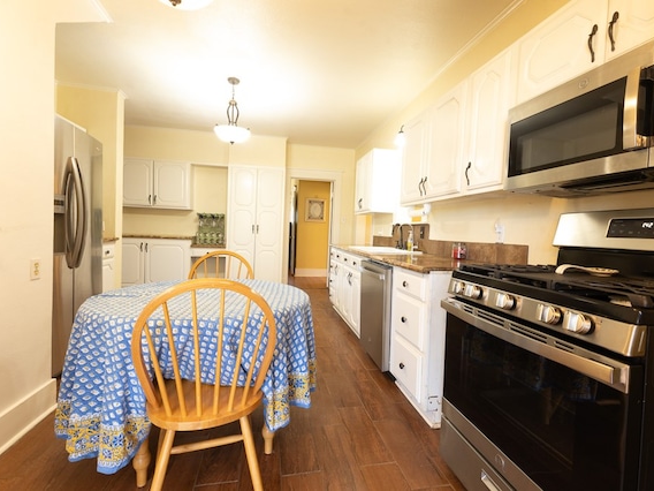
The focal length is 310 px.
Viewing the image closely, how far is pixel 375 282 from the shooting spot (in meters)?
2.50

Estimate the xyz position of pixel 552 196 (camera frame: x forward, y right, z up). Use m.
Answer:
(1.63, 1.19, 0.26)

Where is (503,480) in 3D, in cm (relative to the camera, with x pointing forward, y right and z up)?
(109, 63, -83)

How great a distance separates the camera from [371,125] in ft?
14.3

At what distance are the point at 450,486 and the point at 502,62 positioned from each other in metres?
2.15

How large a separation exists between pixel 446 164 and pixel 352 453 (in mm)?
1898

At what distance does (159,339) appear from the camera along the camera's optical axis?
119 cm

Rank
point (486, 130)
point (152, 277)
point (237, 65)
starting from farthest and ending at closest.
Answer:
1. point (152, 277)
2. point (237, 65)
3. point (486, 130)

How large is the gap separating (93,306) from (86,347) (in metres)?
0.18

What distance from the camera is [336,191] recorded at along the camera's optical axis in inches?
217

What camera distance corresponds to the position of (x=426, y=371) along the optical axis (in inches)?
72.3

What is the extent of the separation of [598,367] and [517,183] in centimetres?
96

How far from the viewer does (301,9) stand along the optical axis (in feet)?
6.92

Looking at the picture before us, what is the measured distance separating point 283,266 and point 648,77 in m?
4.60

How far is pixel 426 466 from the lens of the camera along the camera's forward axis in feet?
4.92

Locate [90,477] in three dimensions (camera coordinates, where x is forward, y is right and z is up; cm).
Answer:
(137, -104, -102)

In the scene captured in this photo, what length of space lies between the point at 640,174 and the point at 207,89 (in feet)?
11.9

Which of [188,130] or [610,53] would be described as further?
[188,130]

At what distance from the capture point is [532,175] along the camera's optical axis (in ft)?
4.60

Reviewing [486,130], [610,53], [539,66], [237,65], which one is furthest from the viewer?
[237,65]

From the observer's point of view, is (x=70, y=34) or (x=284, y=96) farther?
(x=284, y=96)

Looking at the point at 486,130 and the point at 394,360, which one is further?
the point at 394,360

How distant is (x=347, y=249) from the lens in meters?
3.54
